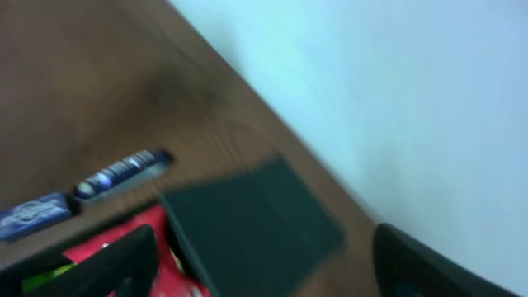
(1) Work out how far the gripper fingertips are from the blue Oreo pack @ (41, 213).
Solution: 40.4 cm.
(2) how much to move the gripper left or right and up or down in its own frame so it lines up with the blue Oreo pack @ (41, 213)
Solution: Left 30.1 cm / down 16.1 cm.
